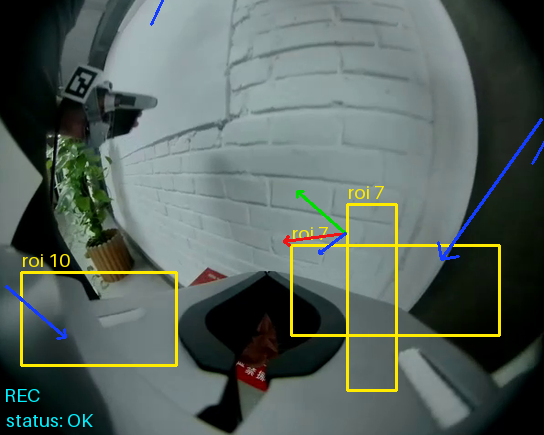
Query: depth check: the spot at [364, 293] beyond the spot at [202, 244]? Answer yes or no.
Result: No
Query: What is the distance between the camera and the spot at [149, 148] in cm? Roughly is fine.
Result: 40
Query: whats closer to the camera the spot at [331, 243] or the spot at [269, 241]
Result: spot at [331, 243]
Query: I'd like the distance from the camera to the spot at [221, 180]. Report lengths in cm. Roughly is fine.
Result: 31
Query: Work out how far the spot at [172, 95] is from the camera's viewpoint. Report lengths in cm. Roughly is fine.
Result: 27
